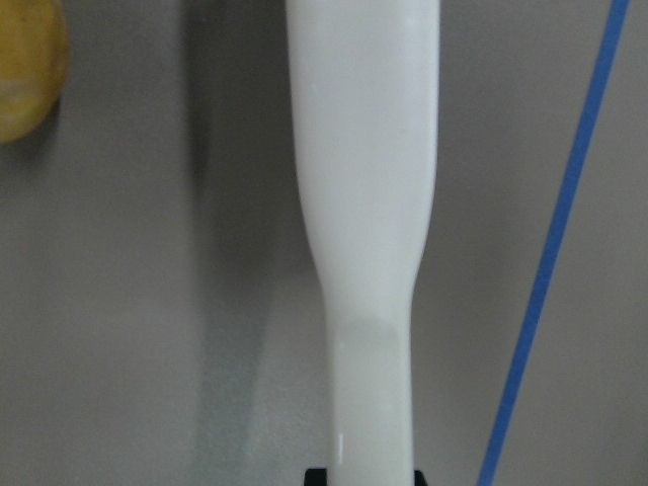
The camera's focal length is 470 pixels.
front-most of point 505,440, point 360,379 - point 360,379
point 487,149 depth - 22.3 cm
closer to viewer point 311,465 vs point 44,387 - point 44,387
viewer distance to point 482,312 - 24.4 cm
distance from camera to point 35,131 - 17.0 cm
